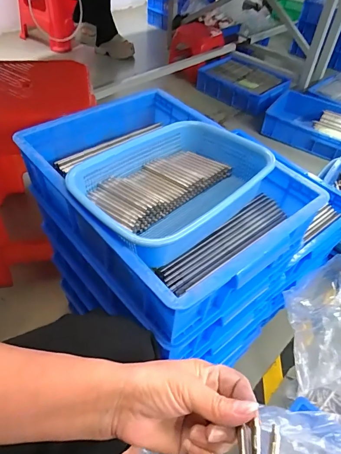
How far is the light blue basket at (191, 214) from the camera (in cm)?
52.4
